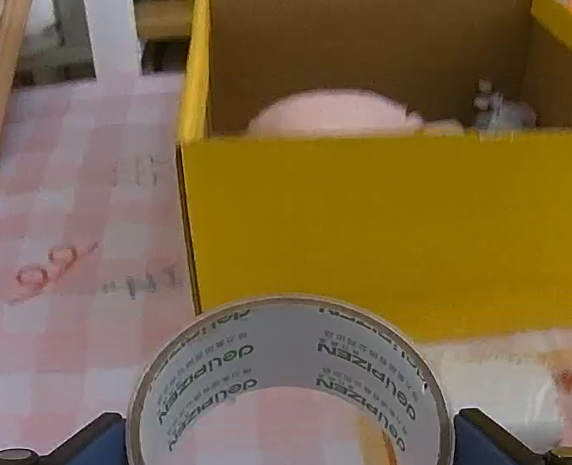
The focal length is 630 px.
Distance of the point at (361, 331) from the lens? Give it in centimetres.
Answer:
15.9cm
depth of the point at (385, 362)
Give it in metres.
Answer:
0.157m
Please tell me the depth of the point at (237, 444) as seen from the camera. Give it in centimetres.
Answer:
25.6cm
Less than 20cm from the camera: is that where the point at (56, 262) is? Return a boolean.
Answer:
False
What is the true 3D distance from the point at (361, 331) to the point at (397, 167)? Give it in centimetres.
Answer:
8.9cm
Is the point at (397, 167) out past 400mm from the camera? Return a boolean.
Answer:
False
